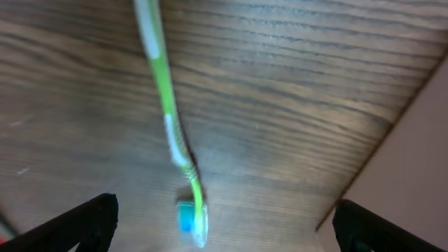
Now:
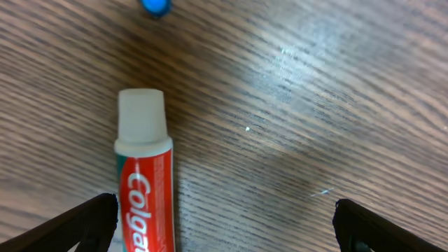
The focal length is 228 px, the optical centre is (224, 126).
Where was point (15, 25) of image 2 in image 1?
out of view
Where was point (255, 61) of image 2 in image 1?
out of view
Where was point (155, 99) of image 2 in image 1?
out of view
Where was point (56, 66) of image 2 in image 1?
out of view
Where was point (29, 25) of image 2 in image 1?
out of view
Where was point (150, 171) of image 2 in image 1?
out of view
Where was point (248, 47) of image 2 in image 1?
out of view
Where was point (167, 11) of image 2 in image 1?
out of view
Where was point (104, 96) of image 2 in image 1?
out of view
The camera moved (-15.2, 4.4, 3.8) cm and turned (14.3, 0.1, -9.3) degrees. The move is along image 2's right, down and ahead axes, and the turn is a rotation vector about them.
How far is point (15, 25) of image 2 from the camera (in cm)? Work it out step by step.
Same point in image 1: out of view, so can't triangulate
Estimated depth ≈ 9.1 cm
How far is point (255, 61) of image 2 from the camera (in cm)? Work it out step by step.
Same point in image 1: out of view, so can't triangulate
Estimated depth ≈ 9.6 cm
